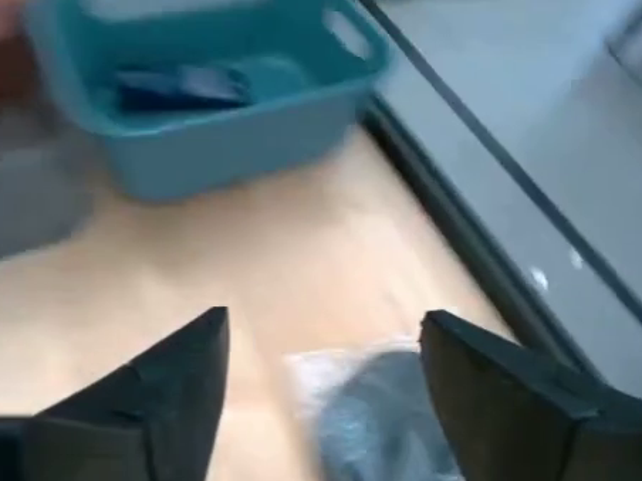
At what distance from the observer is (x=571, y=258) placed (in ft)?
4.80

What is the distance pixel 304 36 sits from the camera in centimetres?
37.5

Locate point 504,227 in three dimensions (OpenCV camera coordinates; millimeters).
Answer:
(559, -39, 1464)

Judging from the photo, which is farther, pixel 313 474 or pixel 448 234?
pixel 448 234

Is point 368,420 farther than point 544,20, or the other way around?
point 544,20

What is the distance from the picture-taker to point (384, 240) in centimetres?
32.2

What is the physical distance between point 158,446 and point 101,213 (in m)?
0.25

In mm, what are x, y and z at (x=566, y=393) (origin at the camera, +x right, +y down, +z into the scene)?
(34, 22, 67)

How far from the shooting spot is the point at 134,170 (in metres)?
0.25

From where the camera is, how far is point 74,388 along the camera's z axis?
0.733 ft

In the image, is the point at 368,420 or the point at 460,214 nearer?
the point at 368,420

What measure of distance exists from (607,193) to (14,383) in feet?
6.28

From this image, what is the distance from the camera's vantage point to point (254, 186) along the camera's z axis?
32.0cm

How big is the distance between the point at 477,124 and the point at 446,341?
1.84 m

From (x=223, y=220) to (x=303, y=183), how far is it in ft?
0.22

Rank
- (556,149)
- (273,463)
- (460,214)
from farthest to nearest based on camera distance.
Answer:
(556,149) > (460,214) > (273,463)

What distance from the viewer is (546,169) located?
5.638 ft

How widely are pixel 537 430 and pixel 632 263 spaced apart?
177.1 cm

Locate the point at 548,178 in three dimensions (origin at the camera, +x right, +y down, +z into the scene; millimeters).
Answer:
(796, -220, 1693)

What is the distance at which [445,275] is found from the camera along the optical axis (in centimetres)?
31.8

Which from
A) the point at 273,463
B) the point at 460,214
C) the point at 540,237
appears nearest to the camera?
the point at 273,463

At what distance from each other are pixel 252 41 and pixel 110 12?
114mm

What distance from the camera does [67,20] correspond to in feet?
0.89
